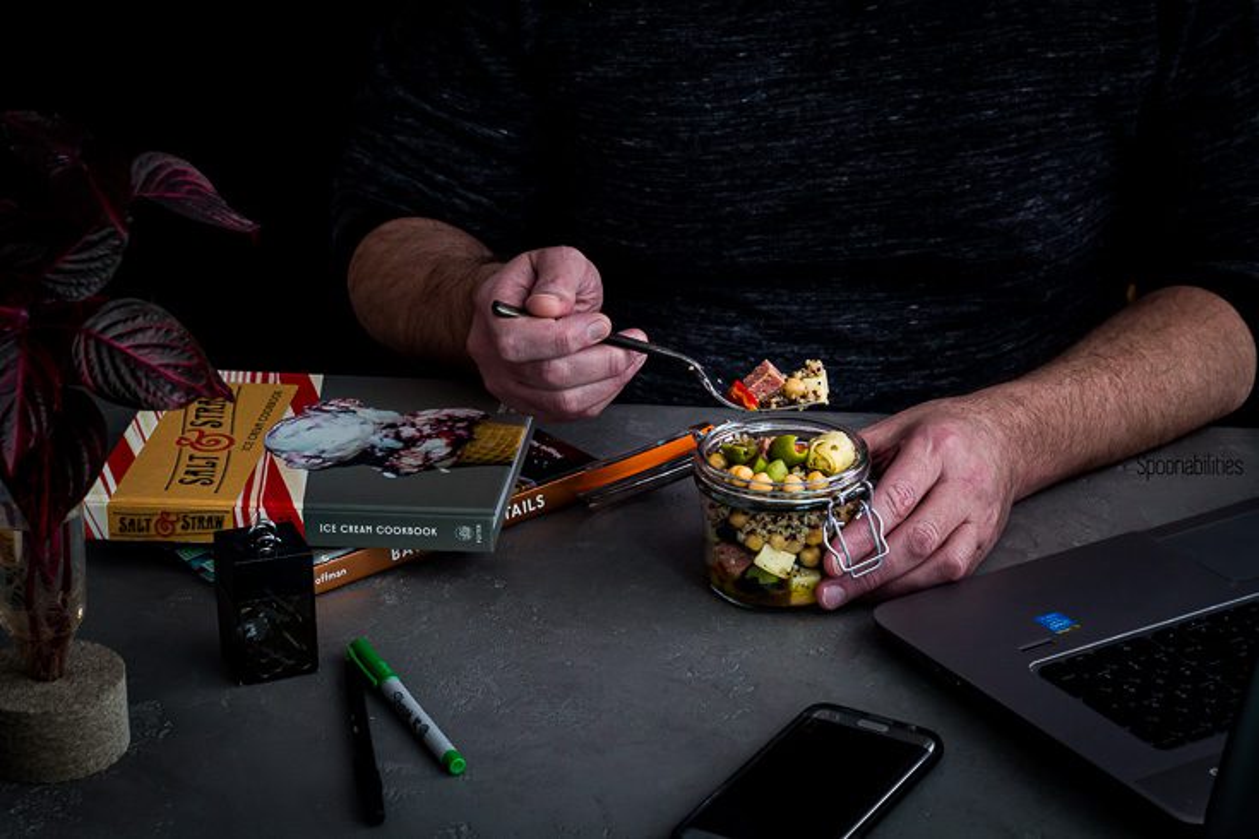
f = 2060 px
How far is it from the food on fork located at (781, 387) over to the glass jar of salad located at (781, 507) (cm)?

17.5 centimeters.

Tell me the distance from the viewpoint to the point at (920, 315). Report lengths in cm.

153.2 centimeters.

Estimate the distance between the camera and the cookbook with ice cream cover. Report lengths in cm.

116.3 centimeters.

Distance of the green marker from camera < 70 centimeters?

No.

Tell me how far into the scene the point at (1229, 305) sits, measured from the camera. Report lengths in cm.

143.8 centimeters.

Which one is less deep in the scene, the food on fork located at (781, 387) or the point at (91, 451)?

The point at (91, 451).

